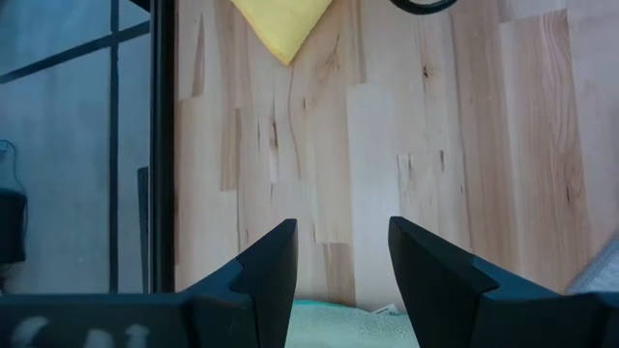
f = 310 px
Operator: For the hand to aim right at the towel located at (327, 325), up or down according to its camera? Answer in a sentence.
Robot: Pointing the TCP at the towel located at (327, 325) means moving it in the image down.
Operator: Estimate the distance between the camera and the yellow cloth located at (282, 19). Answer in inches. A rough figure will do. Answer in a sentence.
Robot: The yellow cloth is at a depth of 12 inches.
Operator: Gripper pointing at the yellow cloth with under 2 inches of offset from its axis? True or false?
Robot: false
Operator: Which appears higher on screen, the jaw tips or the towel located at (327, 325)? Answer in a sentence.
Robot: In the camera image, the jaw tips appear higher than the towel located at (327, 325).
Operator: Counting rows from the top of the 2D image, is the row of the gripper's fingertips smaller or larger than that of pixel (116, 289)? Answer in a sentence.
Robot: The row number is smaller for the gripper's fingertips.
